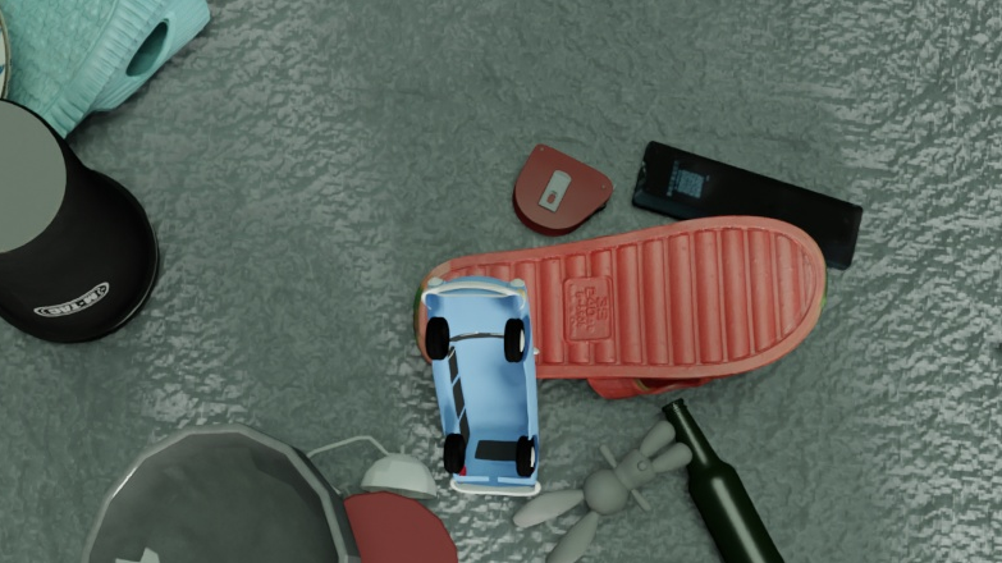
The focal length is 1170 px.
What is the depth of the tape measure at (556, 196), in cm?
75.2
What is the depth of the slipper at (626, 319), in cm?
72.2
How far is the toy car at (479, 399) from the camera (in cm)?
66.9
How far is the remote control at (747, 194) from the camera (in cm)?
76.4
